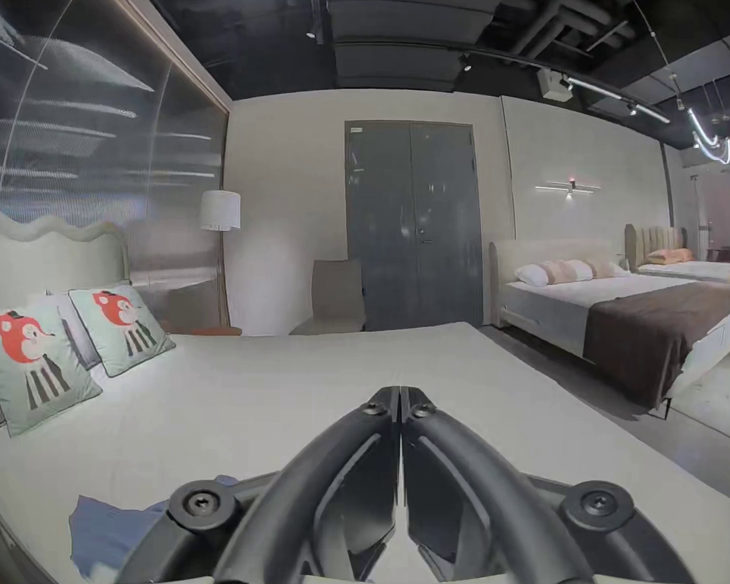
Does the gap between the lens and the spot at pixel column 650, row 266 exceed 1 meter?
Yep.
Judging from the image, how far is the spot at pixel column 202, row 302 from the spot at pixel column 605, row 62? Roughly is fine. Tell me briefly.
It comes to 5.7 meters.
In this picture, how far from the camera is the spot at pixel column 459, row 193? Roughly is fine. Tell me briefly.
About 2.8 meters from the camera.
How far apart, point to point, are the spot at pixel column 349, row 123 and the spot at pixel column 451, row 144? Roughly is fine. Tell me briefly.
About 1.2 meters.
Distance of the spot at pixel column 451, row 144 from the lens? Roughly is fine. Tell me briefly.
The spot at pixel column 451, row 144 sits about 2.7 meters away.
